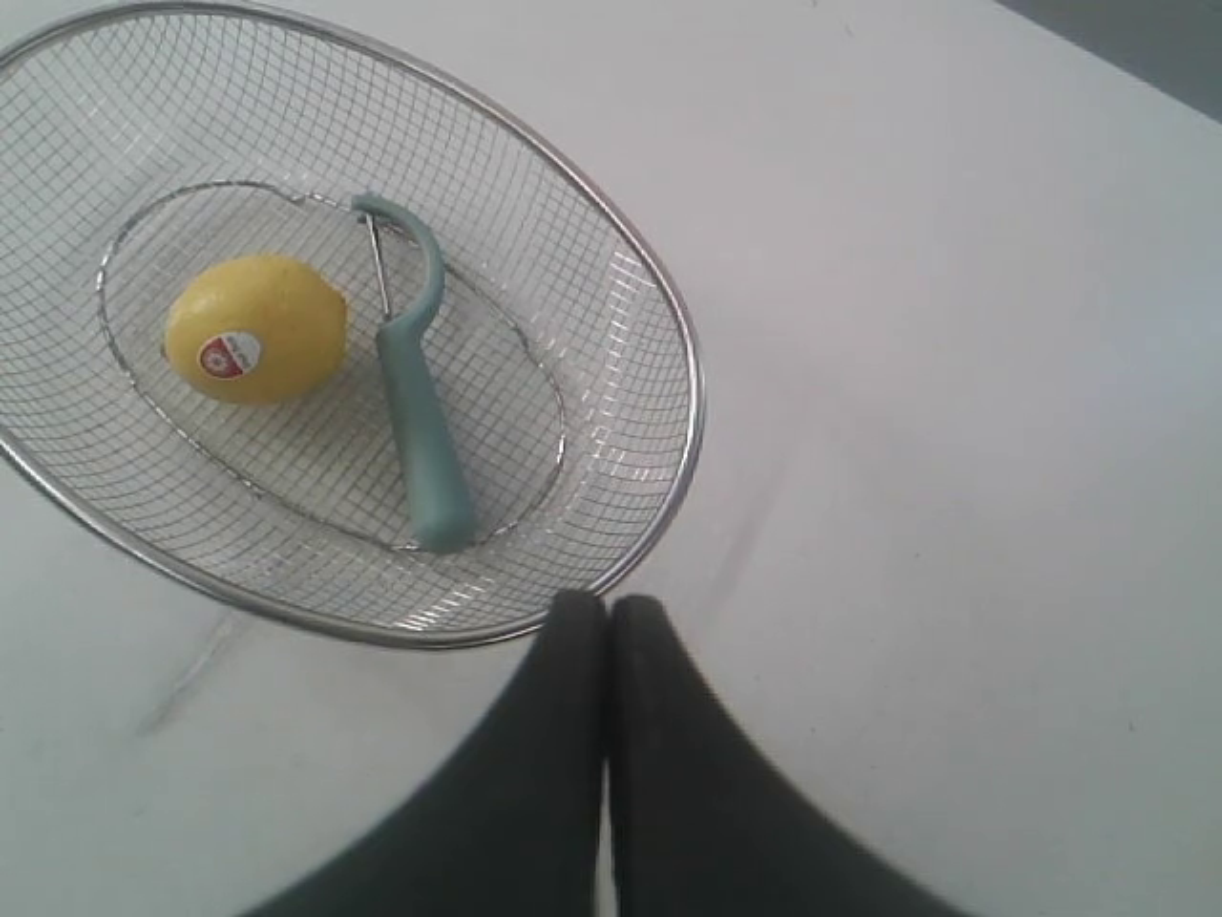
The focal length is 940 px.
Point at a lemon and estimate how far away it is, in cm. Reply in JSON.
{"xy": [256, 329], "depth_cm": 33.4}
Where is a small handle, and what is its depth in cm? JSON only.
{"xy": [440, 497], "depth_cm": 33.9}
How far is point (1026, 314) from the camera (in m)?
0.451
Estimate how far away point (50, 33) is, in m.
0.362
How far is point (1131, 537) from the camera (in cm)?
42.0
